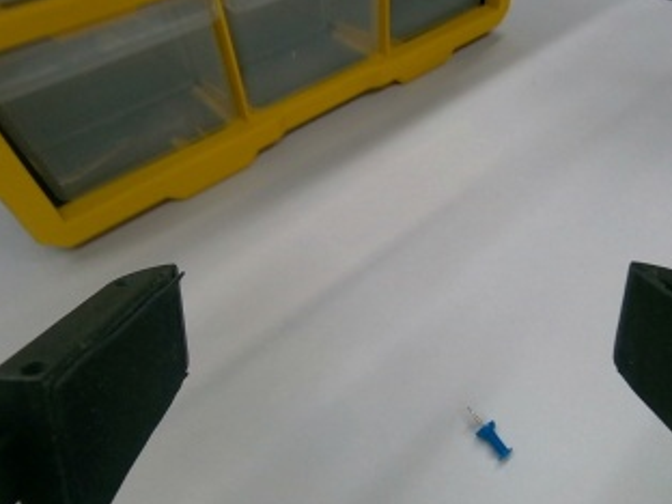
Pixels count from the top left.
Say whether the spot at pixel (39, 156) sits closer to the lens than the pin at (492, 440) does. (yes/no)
no

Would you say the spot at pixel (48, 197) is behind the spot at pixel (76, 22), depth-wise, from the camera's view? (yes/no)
yes

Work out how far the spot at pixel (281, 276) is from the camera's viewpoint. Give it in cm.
24.5

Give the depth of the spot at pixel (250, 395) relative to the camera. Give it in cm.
20.3

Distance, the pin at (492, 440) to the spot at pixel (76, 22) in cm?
24.7

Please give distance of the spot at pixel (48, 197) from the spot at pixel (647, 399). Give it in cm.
27.3

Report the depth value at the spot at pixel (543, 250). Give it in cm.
24.2

